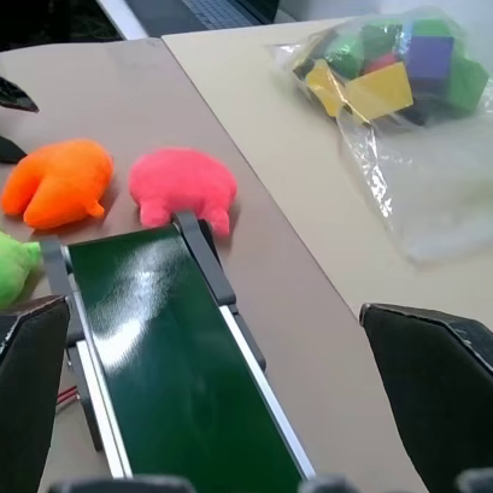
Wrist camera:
> Let's figure out how wide the toy is. Round it. Reply in plain English.
Approximately 10 cm.
> Between the belt and the toy, what's closest to the camera? Reply in plain English.
The belt, by the look of it.
